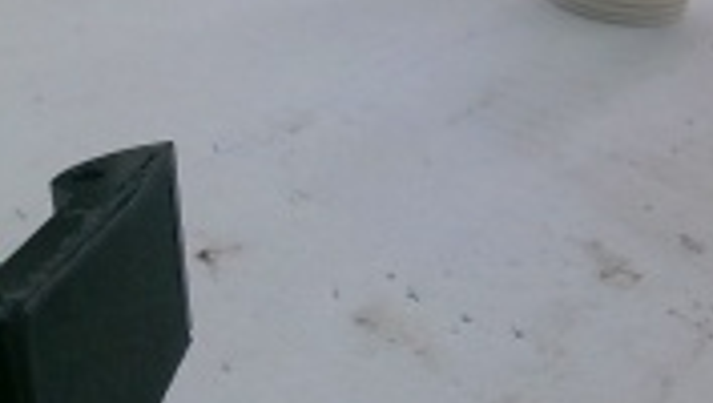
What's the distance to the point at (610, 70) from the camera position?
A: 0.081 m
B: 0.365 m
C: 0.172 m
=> B
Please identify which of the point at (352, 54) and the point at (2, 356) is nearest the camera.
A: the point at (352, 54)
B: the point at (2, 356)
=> B
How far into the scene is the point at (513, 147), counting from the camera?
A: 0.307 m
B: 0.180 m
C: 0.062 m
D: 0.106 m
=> A
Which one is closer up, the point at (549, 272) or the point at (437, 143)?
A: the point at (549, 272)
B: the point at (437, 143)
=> A
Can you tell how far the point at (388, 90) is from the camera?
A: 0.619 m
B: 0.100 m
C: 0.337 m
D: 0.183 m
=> C
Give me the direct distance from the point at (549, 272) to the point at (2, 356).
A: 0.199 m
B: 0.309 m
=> A
